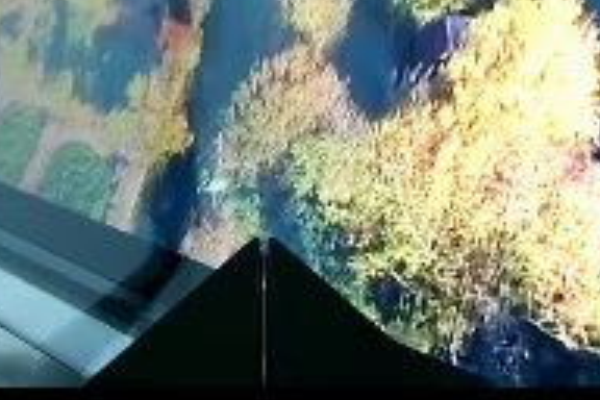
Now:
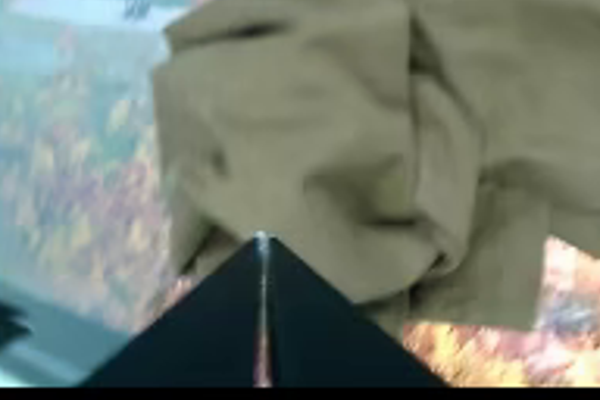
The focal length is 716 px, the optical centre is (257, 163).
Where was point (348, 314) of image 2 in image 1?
on the gripper
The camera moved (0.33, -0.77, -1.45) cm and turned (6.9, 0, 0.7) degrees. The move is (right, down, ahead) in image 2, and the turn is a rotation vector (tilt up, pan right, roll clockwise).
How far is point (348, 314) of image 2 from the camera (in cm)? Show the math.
In image 1: it moves with the camera, so can't triangulate
Depth by eye ≈ 14.9 cm
